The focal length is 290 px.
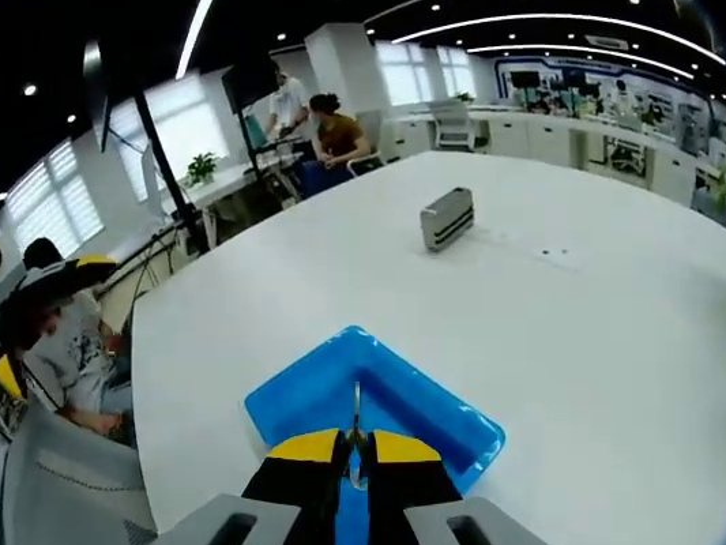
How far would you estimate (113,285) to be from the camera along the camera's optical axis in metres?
2.975

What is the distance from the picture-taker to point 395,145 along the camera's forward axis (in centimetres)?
316.1

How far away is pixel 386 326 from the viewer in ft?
1.056

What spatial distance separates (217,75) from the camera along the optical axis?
2.981m

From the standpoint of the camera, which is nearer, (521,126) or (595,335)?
(595,335)

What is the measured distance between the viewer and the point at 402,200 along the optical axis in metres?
0.647

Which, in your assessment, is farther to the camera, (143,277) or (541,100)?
(541,100)

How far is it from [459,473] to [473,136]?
2708 millimetres

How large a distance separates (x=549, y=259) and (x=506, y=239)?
86mm

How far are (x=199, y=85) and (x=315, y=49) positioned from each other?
1.661m

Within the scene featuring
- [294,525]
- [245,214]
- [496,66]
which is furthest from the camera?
[496,66]

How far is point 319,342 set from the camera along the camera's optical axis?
322mm

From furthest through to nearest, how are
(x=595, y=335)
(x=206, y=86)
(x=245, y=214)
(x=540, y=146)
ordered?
1. (x=206, y=86)
2. (x=245, y=214)
3. (x=540, y=146)
4. (x=595, y=335)

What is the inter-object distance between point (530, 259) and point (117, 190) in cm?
435.4

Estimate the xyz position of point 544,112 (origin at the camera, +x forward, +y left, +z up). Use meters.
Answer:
(3.725, -3.175, 2.853)

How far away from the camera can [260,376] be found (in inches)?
11.53

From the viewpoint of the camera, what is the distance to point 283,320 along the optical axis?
37.0cm

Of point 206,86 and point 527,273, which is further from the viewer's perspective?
point 206,86

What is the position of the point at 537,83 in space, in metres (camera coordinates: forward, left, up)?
(3.174, -2.750, 3.013)

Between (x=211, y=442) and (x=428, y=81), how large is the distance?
6.075 m

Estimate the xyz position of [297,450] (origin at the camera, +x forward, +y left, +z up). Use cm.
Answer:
(7.7, 2.0, -5.6)

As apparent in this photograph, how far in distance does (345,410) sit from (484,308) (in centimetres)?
18.9

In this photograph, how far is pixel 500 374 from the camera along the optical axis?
0.232m
